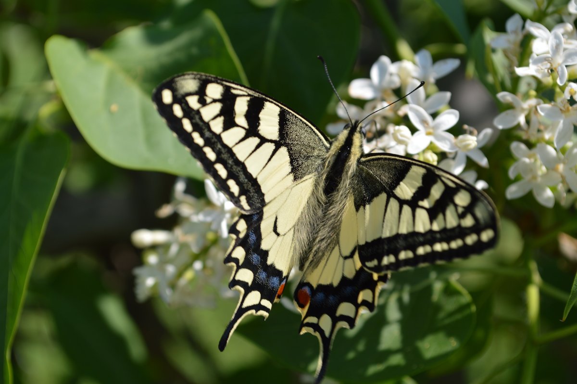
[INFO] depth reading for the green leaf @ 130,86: 0.207 metres
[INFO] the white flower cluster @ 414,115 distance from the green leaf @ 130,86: 0.065 metres
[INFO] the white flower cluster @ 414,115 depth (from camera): 0.184 metres
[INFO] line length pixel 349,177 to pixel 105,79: 0.062 metres
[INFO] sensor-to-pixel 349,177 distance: 0.189 metres
